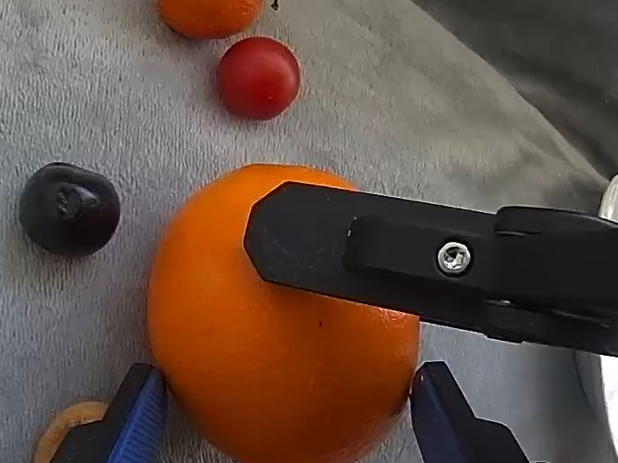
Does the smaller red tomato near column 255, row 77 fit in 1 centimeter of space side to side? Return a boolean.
false
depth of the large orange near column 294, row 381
10.1 centimeters
